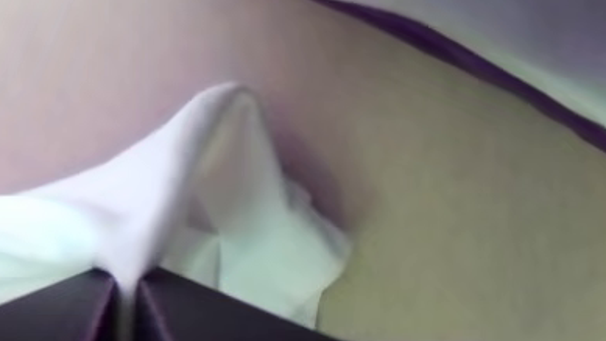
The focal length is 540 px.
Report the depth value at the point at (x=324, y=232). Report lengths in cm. 20.1 centimeters
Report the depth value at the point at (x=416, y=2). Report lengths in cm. 12.8 centimeters
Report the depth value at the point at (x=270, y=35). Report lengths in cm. 19.9 centimeters
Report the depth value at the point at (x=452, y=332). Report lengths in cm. 21.5 centimeters
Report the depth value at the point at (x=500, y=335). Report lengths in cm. 21.5 centimeters
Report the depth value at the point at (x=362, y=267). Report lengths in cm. 21.1 centimeters
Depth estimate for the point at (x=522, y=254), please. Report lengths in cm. 21.1 centimeters
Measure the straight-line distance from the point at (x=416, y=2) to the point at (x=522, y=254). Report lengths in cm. 12.9 centimeters
